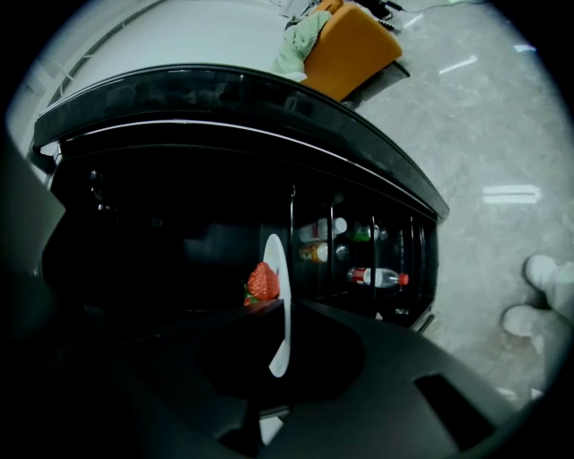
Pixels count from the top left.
How far is the spot at (398, 253) to the spot at (365, 127)?
[1] 14.8 cm [2] 24.3 cm [3] 39.7 cm [4] 65.1 cm
[4]
Depth estimate for the spot at (387, 164), please.
[1] 8.1 cm [2] 15.7 cm
[2]
the spot at (398, 253) vs the spot at (371, 150), which is further away
[1] the spot at (371, 150) [2] the spot at (398, 253)
[2]
Who's farther from the camera here, the spot at (365, 127) or the spot at (306, 226)?
[1] the spot at (306, 226) [2] the spot at (365, 127)
[1]
how far between the spot at (322, 113) and the spot at (387, 164)
[1] 1.2 cm [2] 5.7 cm [3] 12.4 cm [4] 2.6 cm
[3]
